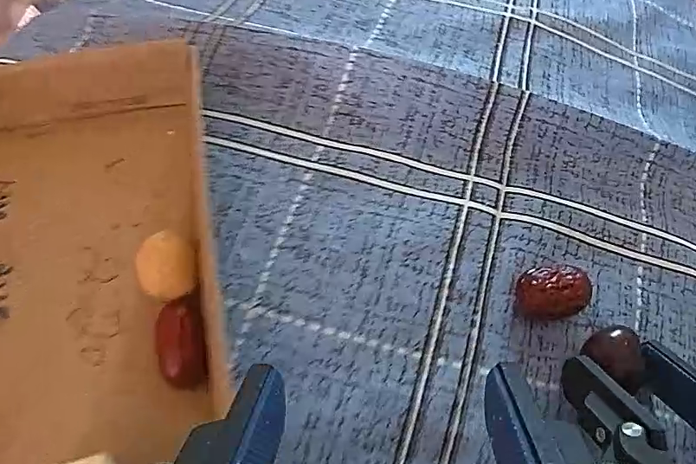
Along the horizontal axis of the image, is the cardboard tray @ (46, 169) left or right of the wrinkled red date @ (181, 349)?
left
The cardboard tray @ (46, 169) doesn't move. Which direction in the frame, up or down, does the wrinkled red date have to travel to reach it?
up
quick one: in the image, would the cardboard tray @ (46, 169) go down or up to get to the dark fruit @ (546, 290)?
down
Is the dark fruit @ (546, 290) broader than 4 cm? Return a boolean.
False
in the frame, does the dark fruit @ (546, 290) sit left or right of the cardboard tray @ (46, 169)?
right
